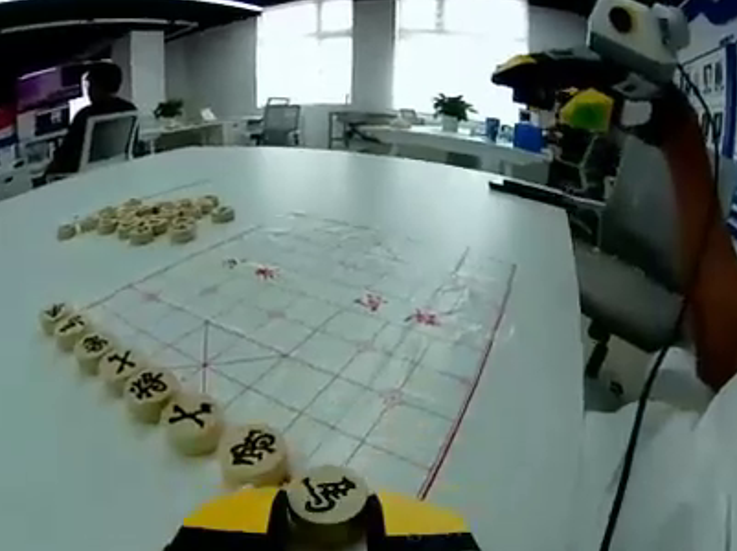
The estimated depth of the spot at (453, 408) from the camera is 17.1 centimetres.
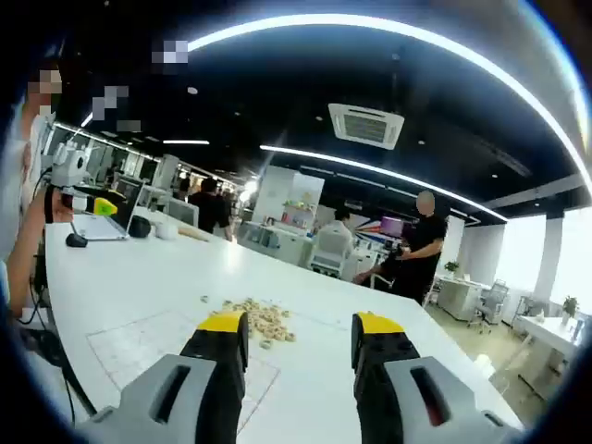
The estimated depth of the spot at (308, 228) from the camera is 423.8 centimetres.
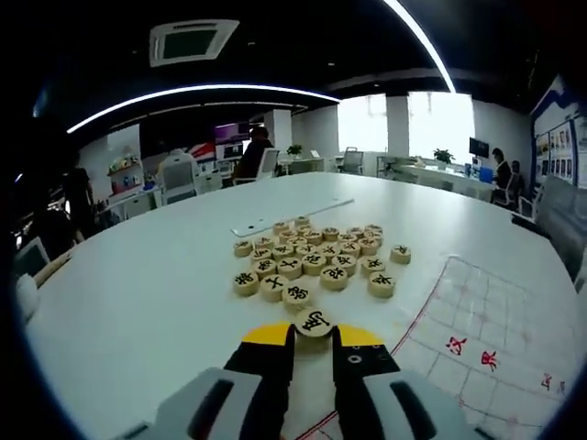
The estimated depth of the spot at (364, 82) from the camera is 327.8 centimetres.
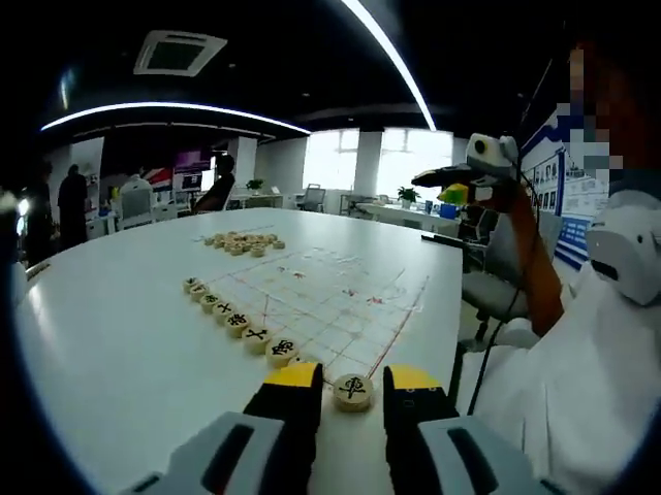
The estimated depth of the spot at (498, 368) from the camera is 20.4 centimetres.
